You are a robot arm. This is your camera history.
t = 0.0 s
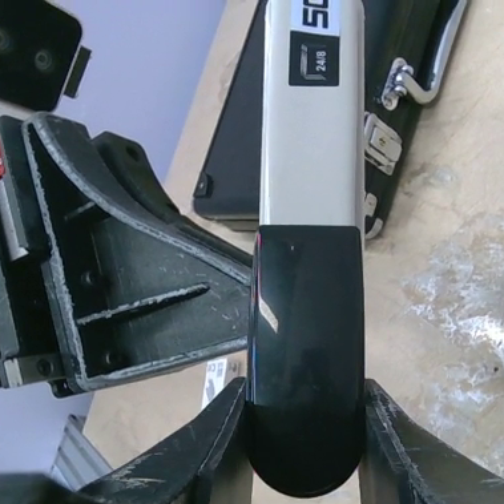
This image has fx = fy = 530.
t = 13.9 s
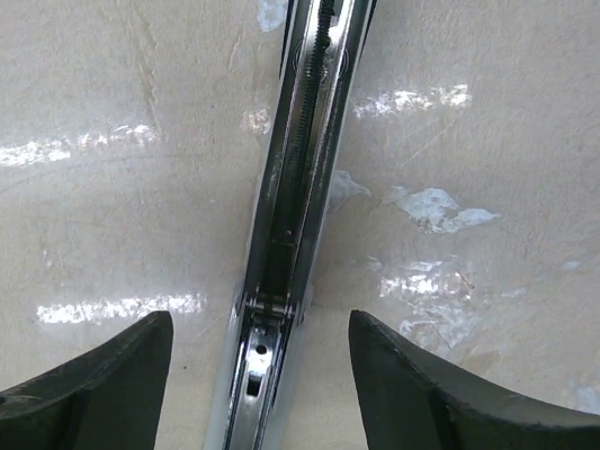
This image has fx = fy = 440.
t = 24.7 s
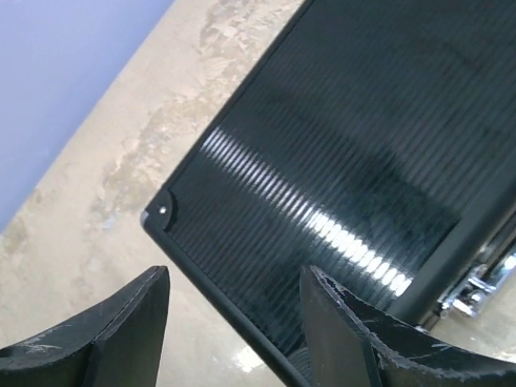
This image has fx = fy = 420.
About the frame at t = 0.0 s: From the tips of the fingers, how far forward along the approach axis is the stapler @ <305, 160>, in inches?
approx. 1.3 in
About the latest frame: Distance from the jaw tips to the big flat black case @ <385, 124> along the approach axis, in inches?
approx. 4.8 in
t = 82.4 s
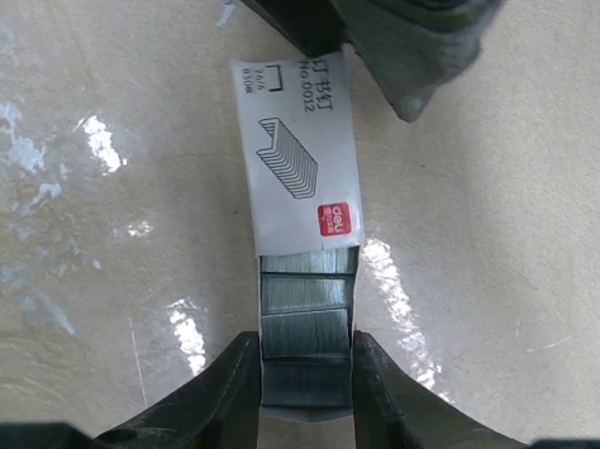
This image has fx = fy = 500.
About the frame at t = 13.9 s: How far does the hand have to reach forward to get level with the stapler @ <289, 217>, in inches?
approx. 1.0 in
